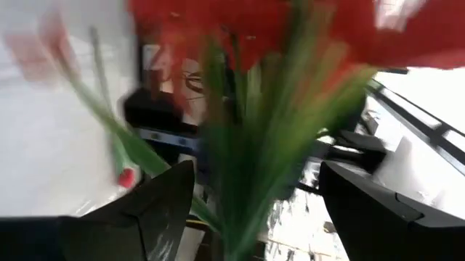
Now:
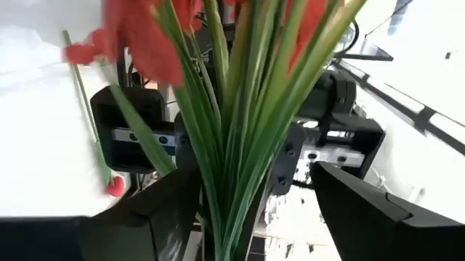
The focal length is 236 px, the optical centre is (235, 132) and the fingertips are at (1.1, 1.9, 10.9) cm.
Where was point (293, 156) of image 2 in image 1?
[299, 168]
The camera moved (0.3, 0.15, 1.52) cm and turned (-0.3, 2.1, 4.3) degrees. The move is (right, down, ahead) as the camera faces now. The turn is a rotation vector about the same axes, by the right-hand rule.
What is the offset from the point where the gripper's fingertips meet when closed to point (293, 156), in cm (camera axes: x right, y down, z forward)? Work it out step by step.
In image 1: (299, 168)
Lens distortion: small
Corrected for the turn = (299, 168) rotated by (0.3, -2.1, -4.3) degrees = (292, 162)
Parallax in y = 162 − 156 = 6 px, too small to triangulate
Estimated depth ≈ 14.2 cm
Right of the camera = (x − centre x) × depth ÷ focal length = (293 − 235) × 14.2 ÷ 236 = 3.5 cm
Down from the camera = (y − centre y) × depth ÷ focal length = (156 − 132) × 14.2 ÷ 236 = 1.4 cm
Offset = (right, down, depth) − fingertips = (3.5, 1.4, 14.2) − (1.1, 1.9, 10.9) = (2.4, -0.5, 3.3) cm
Is that point where the fingertips would close? no
